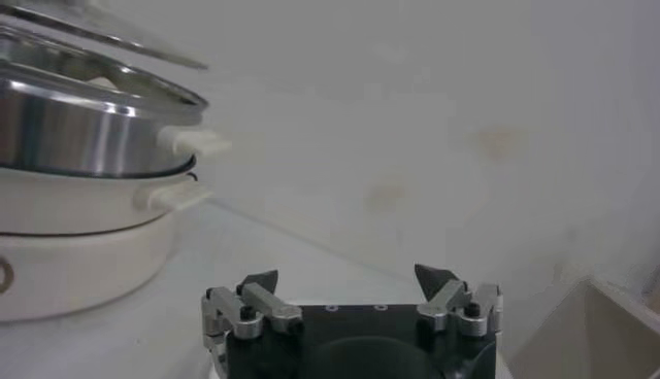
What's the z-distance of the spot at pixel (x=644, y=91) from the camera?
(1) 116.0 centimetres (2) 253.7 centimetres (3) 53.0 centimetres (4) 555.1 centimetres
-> (3)
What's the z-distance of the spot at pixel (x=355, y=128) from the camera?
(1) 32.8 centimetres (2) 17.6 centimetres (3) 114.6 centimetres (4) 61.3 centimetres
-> (4)
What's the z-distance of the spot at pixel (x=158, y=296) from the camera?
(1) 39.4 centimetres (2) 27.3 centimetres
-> (1)
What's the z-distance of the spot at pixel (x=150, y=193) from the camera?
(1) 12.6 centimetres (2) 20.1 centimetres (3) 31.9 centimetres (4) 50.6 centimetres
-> (3)
